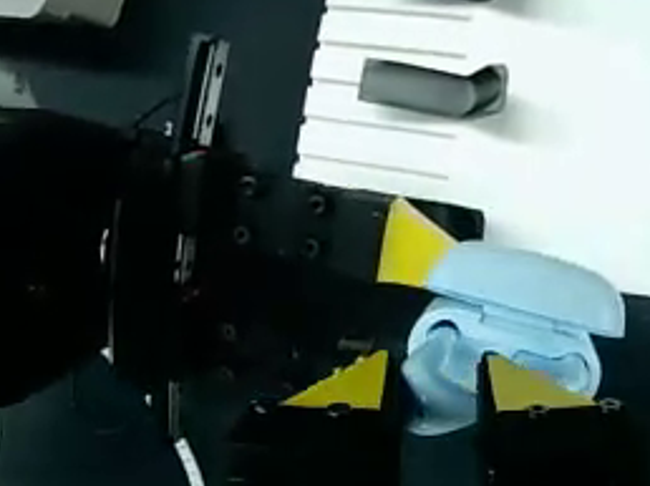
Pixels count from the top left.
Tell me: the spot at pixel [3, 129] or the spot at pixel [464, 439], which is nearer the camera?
The spot at pixel [3, 129].

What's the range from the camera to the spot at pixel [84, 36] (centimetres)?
34.5 cm.

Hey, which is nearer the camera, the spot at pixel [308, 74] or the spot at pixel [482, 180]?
The spot at pixel [482, 180].

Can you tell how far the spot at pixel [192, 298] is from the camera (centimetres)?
16.1 cm.

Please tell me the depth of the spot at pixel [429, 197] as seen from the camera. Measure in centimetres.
25.0 cm.

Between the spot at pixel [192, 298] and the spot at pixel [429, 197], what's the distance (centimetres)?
13.4 cm.

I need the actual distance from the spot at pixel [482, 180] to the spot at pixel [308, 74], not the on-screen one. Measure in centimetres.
11.0 cm.

